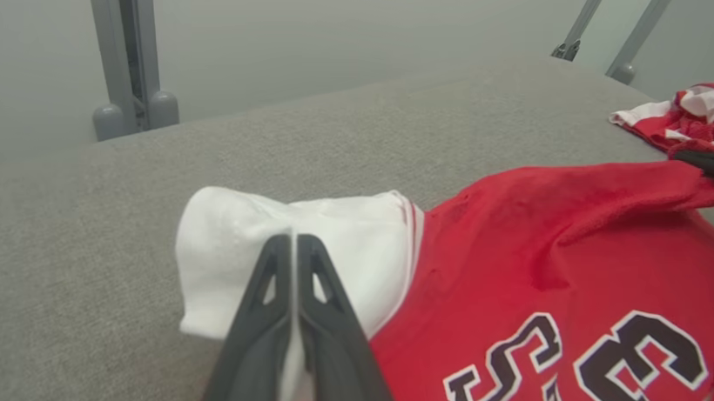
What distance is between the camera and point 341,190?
277 mm

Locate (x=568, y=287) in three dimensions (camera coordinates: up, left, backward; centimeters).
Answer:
(-4.7, -11.4, -24.1)

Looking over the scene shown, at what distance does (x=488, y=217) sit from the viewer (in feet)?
0.826

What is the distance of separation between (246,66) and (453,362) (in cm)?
56.2

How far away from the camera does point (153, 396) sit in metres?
0.159

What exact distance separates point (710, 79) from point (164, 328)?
109.3cm

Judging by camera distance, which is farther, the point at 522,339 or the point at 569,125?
the point at 569,125

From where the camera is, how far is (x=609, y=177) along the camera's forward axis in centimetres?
27.5

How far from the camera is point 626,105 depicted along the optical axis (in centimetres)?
50.4

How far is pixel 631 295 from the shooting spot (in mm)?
256

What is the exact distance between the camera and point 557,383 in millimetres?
201

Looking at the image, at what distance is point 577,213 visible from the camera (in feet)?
0.885

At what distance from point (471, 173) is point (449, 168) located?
16mm

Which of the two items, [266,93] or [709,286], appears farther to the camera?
[266,93]

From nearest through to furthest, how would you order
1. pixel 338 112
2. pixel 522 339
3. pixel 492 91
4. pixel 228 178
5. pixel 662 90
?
pixel 522 339, pixel 228 178, pixel 338 112, pixel 492 91, pixel 662 90

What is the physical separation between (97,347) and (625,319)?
267mm

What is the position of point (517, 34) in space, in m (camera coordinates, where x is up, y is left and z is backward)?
(0.361, -0.346, -0.968)
